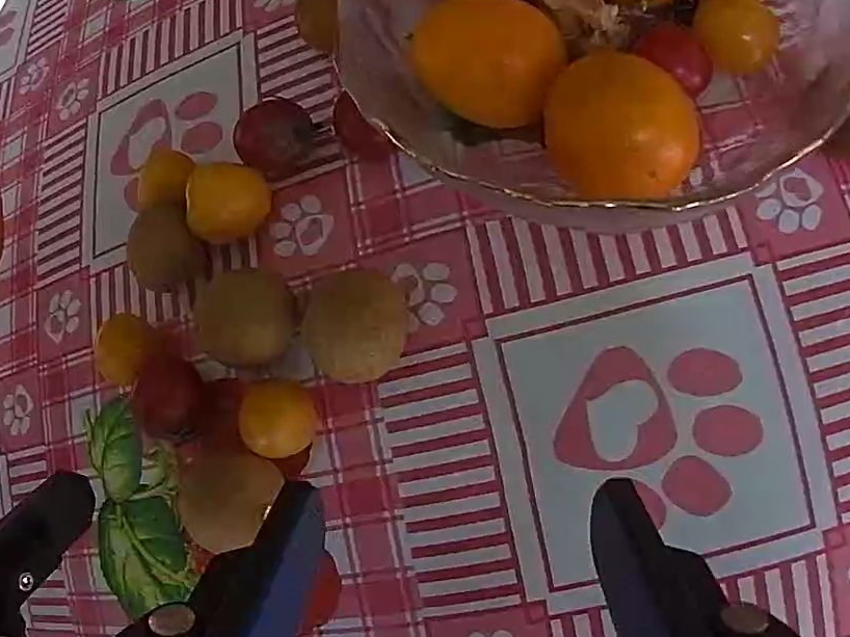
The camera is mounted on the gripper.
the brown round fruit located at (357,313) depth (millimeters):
142
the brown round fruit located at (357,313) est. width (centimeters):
2.4
